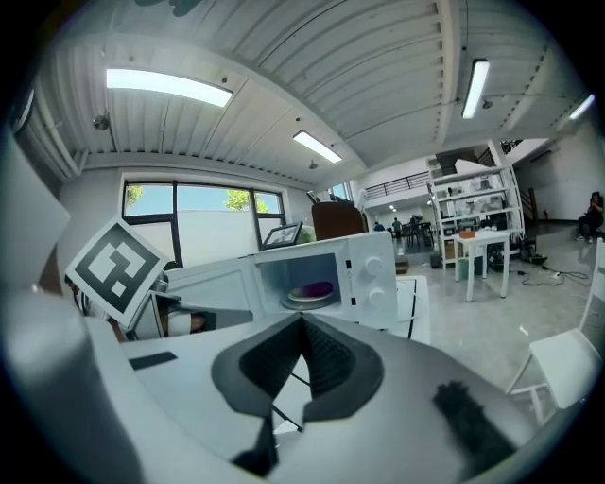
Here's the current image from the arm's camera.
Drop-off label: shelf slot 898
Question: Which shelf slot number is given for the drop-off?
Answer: The drop-off is shelf slot 898.

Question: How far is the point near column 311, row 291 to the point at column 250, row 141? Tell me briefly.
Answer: My estimate is 2.55 m.

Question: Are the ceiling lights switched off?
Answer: No, they are on.

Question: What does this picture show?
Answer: A fisheye view past a dark two-fingered gripper shows an open white microwave with a purple item inside, in a large room with white shelves, a table and chairs.

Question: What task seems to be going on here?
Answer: Putting something in or taking it out of a microwave.

